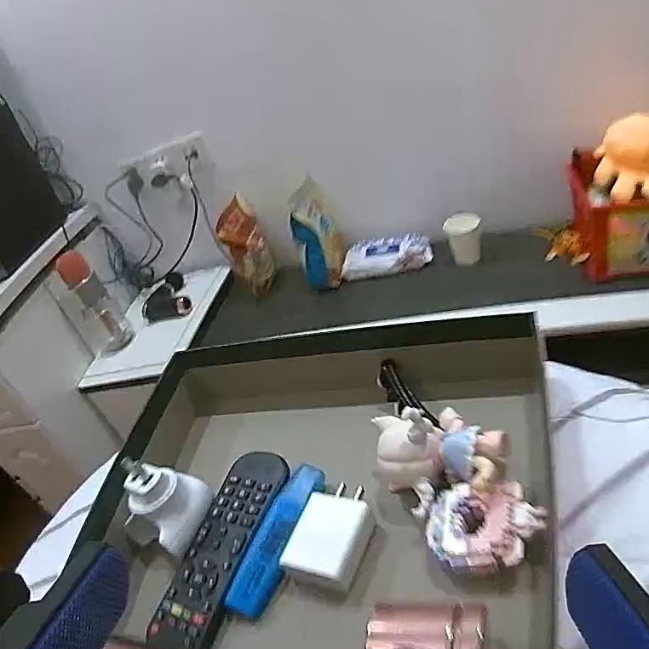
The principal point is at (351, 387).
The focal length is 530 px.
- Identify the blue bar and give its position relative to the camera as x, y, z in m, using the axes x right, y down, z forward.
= (-0.041, 0.084, 0.302)
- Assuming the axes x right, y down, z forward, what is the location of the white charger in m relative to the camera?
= (-0.007, 0.078, 0.283)
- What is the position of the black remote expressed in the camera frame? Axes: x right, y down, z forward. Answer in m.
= (-0.077, 0.092, 0.309)
